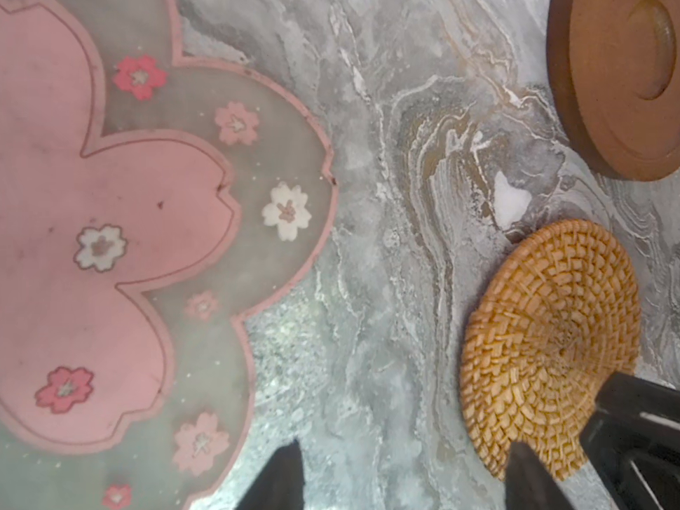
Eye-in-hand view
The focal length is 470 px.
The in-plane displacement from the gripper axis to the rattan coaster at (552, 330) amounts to 6.3 centimeters right and 4.6 centimeters down.
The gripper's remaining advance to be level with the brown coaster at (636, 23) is 14.9 centimeters.
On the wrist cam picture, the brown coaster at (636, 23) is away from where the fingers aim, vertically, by 5.9 centimeters up.
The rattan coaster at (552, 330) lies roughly 11.9 centimeters from the fingertips.
